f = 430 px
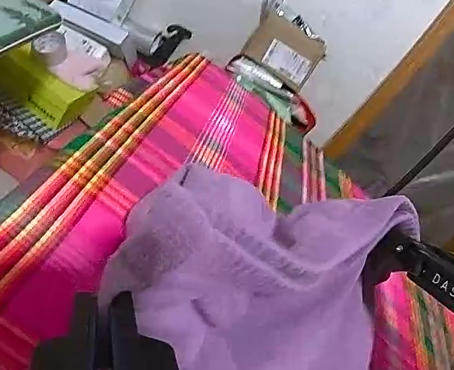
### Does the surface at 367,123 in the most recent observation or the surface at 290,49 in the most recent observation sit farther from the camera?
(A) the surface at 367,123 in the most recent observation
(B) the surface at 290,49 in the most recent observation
A

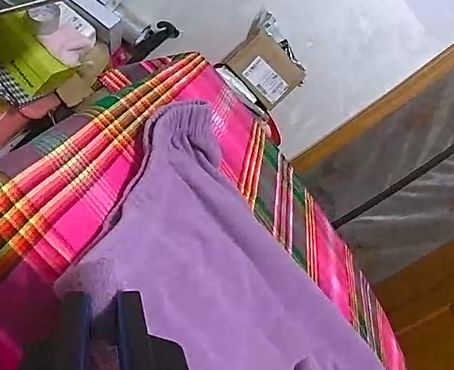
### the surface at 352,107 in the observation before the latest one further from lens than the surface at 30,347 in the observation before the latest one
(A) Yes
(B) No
A

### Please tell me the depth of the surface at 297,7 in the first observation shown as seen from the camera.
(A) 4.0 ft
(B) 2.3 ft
A

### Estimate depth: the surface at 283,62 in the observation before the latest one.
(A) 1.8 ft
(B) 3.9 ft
B

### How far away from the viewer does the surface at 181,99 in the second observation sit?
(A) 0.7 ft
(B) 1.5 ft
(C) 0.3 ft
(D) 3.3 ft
B

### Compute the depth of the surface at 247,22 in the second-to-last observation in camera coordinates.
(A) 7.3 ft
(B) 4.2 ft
B

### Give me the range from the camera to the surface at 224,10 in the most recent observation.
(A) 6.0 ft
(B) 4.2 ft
B

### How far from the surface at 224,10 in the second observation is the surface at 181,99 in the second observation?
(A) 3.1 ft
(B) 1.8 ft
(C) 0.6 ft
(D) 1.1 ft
A

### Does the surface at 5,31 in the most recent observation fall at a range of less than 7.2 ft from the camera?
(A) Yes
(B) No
A

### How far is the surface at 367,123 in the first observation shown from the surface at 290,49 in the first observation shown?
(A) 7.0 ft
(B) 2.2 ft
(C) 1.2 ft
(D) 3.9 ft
C

